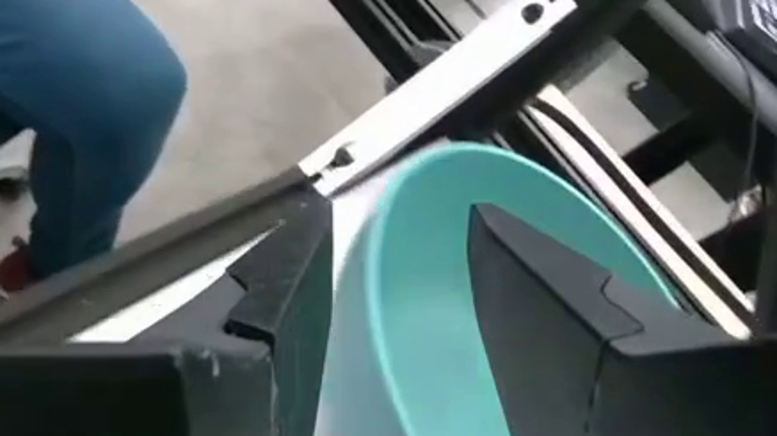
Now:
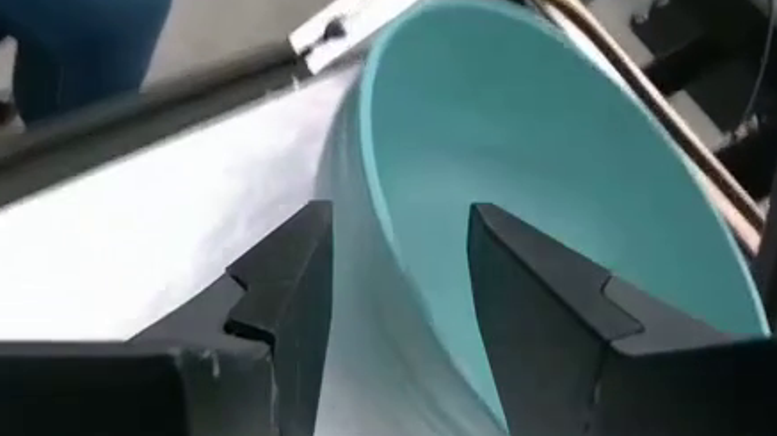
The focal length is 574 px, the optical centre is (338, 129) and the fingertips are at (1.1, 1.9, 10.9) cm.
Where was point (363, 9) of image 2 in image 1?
[367, 138]
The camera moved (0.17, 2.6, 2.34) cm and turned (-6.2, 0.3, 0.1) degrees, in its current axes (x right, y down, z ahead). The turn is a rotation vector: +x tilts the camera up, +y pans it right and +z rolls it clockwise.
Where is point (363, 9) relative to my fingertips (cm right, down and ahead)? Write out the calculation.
Same point in image 1: (367, 138)
Lens distortion: small
Corrected for the turn = (367, 138) rotated by (6.2, -0.3, -0.1) degrees = (364, 76)
Shift in y = 76 − 9 = 67 px
Pixels from centre = 76 − 129 = -53 px
Depth = (focal length × move down − pixels from centre × move ahead) ÷ shift = (574 × 2.6 − (-53) × 2.34) ÷ 67 = (1492.4 − (-124.02)) ÷ 67 = 1616.42 ÷ 67 = 24.1 cm
Right of the camera = (x − centre x) × depth ÷ focal length = (363 − 338) × 24.1 ÷ 574 = 1.0 cm
Down from the camera = (y − centre y) × depth ÷ focal length = (9 − 129) × 24.1 ÷ 574 = -5.0 cm
Offset = (right, down, depth) − fingertips = (1.0, -5.0, 24.1) − (1.1, 1.9, 10.9) = (-0.1, -6.9, 13.2) cm
Between the fingers? no
